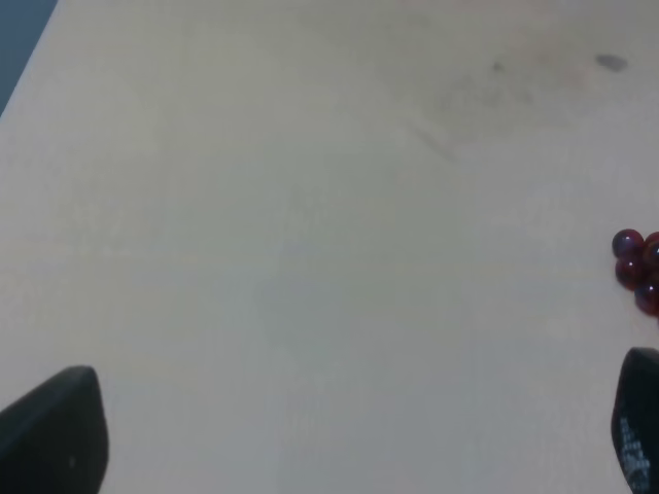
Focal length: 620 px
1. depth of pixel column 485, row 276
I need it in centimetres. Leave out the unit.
39.3
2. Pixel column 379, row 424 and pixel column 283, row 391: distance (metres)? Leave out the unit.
0.055
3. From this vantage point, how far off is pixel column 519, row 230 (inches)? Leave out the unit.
16.3
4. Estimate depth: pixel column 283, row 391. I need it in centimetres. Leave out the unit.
34.3
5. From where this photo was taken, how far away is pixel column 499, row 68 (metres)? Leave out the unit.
0.489
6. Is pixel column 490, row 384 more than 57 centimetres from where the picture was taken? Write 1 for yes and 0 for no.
0
